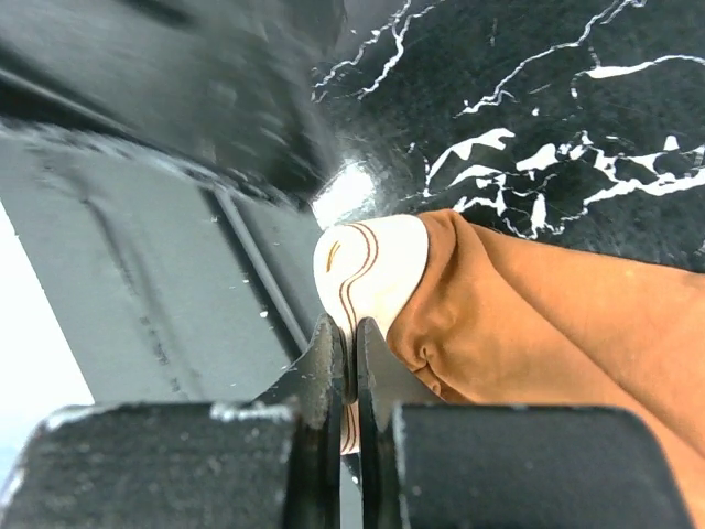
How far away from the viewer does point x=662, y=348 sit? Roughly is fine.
14 cm

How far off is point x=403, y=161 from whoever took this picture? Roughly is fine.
18 cm

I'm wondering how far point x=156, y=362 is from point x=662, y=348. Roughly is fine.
21 cm

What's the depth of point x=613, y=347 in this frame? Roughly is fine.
14 cm

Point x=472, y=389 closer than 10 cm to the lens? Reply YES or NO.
NO

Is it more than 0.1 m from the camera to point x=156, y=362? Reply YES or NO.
YES

